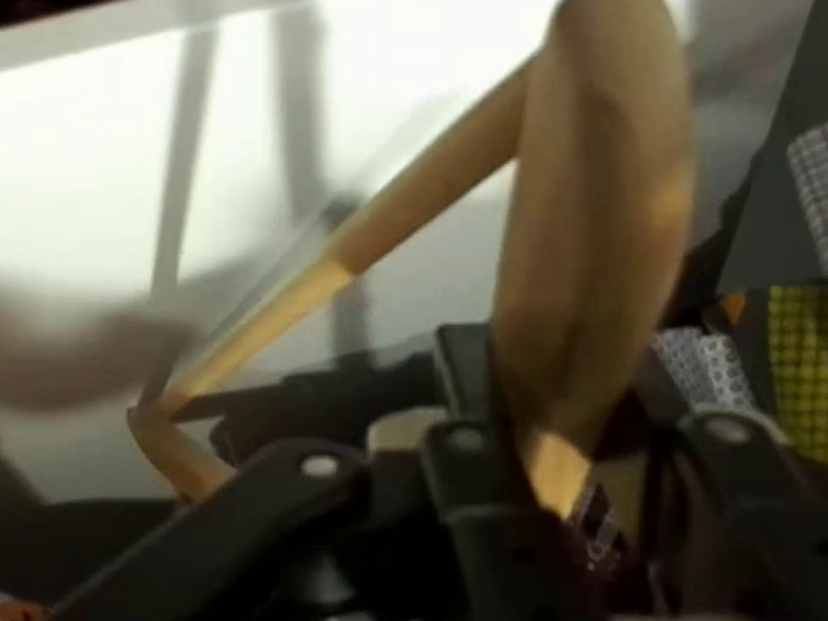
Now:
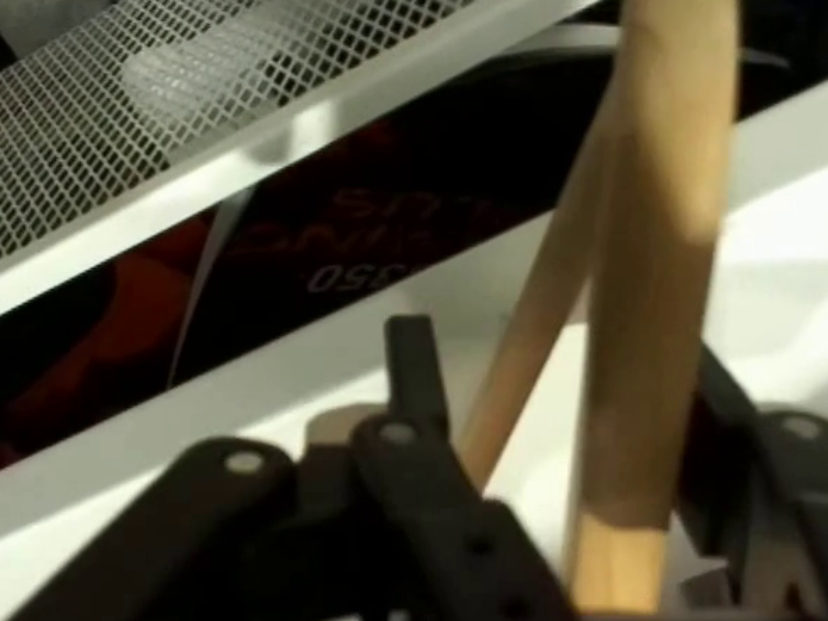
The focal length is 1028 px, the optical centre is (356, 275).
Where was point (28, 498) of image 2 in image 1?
out of view
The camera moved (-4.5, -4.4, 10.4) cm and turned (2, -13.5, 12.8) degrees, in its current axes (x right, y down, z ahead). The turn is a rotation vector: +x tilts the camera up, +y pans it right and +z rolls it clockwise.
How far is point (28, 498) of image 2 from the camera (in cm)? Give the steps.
Match in image 1: out of view, so can't triangulate
Depth by eye ≈ 21.5 cm
